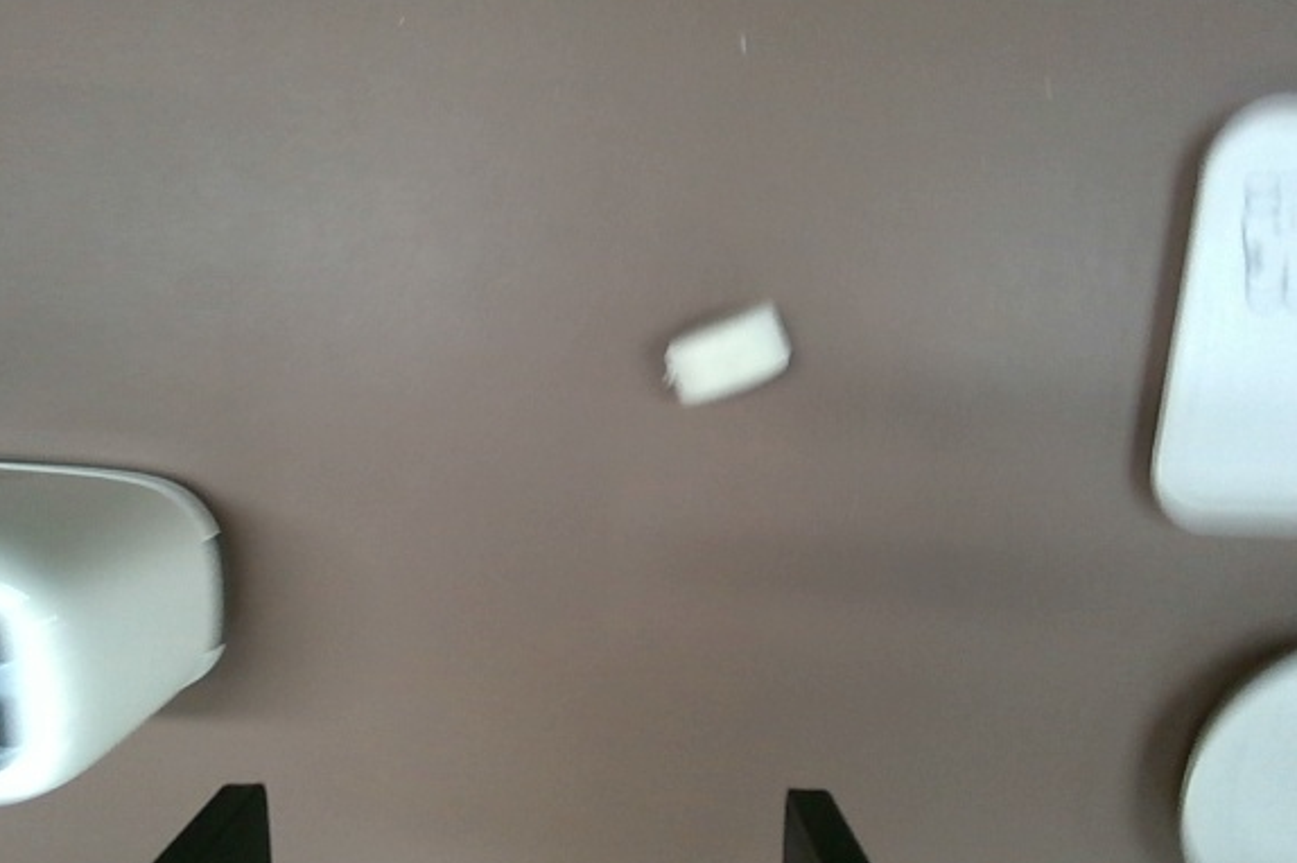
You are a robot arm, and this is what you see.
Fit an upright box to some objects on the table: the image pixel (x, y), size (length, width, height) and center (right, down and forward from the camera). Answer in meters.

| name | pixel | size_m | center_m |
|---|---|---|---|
| small white block | [735, 355] | [0.065, 0.044, 0.029] | [0.042, -0.039, 0.491] |

